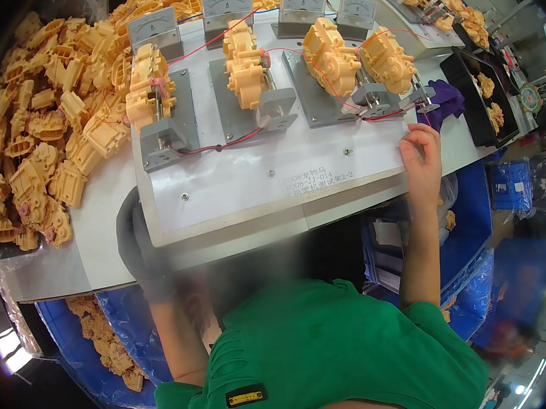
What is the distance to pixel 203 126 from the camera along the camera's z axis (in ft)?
0.719

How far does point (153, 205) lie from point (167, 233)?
0.114ft

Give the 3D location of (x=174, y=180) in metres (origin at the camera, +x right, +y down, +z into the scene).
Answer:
(-0.109, -0.026, 0.213)

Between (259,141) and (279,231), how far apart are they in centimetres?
13.8

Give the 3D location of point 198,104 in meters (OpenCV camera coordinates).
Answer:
(-0.090, -0.118, 0.218)

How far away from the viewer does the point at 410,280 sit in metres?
0.297

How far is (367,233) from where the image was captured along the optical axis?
63.3 centimetres

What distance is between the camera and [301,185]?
0.768 feet

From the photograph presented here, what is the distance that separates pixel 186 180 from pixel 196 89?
0.114m

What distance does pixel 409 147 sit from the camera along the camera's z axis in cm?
23.1

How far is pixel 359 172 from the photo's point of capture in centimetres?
24.4

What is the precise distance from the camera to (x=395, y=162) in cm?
25.2

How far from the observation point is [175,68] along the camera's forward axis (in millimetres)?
212

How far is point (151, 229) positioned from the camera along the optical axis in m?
0.207

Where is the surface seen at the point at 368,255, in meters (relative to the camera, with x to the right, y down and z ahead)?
(0.323, 0.176, 0.645)

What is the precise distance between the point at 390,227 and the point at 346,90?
17.33 inches
